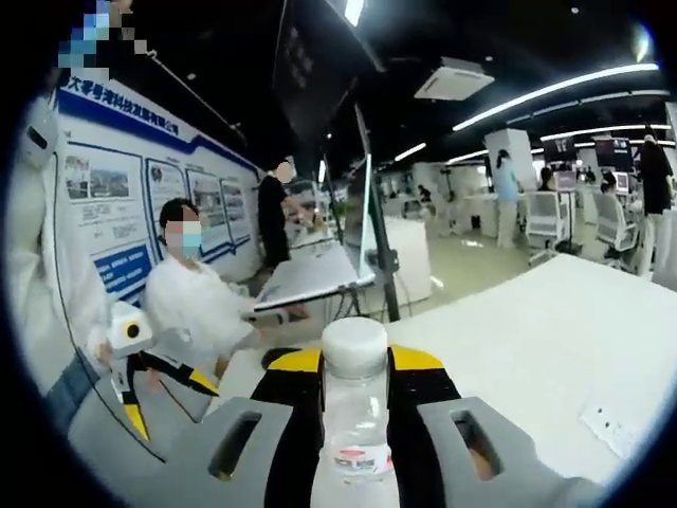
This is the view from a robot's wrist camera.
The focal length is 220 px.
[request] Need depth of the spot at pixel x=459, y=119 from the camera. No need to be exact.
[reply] roughly 377 cm
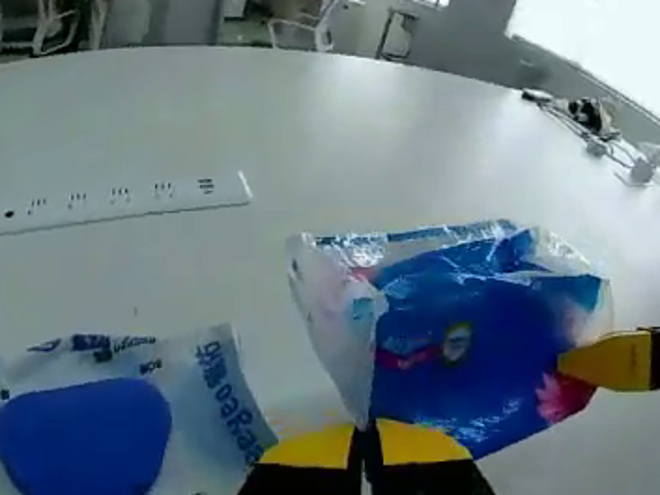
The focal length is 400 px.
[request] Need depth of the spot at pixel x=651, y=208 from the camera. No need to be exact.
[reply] roughly 67 cm
